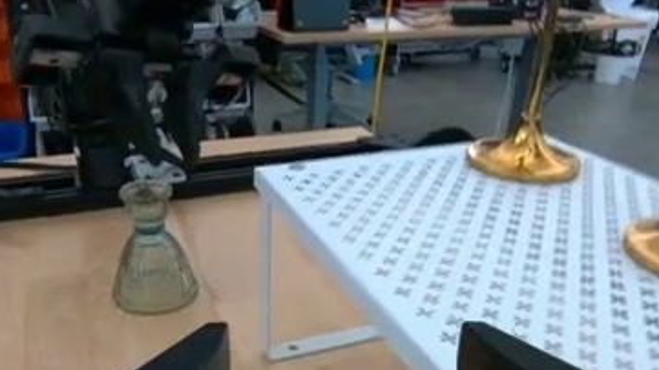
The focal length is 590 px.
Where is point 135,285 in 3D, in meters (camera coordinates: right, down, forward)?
(-0.154, 0.079, 0.452)

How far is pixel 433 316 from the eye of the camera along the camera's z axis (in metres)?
0.224

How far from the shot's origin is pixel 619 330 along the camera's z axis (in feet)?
0.733

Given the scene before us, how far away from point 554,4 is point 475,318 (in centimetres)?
20.6

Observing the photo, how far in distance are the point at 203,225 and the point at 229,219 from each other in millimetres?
27

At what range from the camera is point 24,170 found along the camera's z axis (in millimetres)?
689

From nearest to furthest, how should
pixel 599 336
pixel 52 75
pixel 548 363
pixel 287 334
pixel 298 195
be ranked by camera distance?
pixel 548 363
pixel 599 336
pixel 298 195
pixel 52 75
pixel 287 334

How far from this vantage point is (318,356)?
0.410 meters

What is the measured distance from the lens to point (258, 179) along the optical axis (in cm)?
36.0

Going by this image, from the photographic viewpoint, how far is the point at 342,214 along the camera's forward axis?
30.5 centimetres

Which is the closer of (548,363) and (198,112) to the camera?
(548,363)

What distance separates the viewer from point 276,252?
54.6 centimetres

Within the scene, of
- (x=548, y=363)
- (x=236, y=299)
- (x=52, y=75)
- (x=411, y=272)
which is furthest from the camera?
(x=236, y=299)

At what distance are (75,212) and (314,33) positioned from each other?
5.790 feet

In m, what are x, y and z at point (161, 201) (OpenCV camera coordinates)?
(-0.130, 0.013, 0.447)

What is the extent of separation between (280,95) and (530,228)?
404.5 cm

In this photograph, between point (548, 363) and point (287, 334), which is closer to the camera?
point (548, 363)

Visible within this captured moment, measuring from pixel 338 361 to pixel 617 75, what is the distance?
4972 mm

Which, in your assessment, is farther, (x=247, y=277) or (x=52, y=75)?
(x=247, y=277)

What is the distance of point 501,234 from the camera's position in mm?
291

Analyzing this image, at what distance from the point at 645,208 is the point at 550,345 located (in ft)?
0.516

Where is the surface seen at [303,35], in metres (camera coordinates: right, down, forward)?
(-0.101, -0.548, 2.239)

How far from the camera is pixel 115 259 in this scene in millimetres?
521
